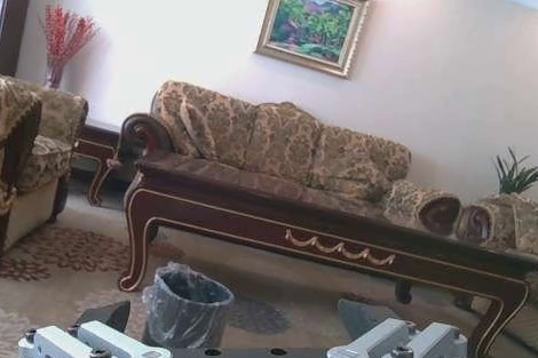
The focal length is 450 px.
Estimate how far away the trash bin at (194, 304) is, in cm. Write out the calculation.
True size ≈ 22.6 cm
Edge pixels: (145, 304), (230, 304)
Size in the image = 230 − 145 = 85 px
Depth = focal length × true size / size in the image = 450 × 22.6 / 85 = 119.6 cm
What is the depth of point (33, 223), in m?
2.010
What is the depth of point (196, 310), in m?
1.132
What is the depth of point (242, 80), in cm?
368.0
